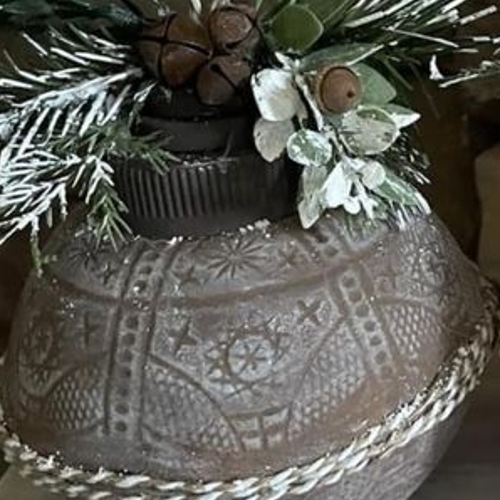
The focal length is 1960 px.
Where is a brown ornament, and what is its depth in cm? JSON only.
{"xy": [240, 364], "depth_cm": 53.9}
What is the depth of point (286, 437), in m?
0.540
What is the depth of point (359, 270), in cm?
55.9
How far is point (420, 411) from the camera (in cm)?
56.2
